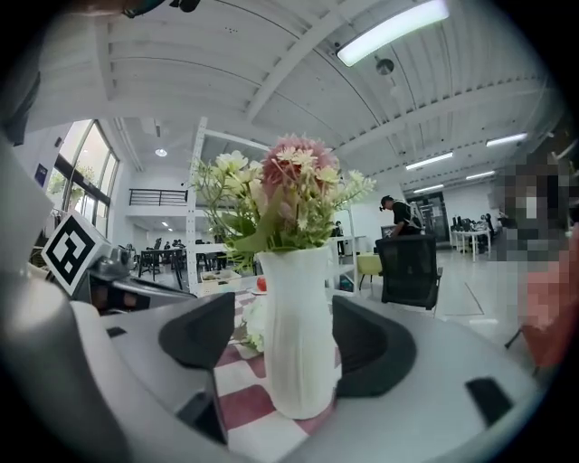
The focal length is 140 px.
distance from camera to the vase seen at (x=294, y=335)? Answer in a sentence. In camera coordinates, the vase seen at (x=294, y=335) has a depth of 0.12 metres.
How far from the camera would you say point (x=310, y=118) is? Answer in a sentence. In this image, the depth of point (x=310, y=118) is roughly 1.75 metres.
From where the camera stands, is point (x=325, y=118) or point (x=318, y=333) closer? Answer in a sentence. Of point (x=325, y=118) and point (x=318, y=333), the shallower in depth is point (x=318, y=333).
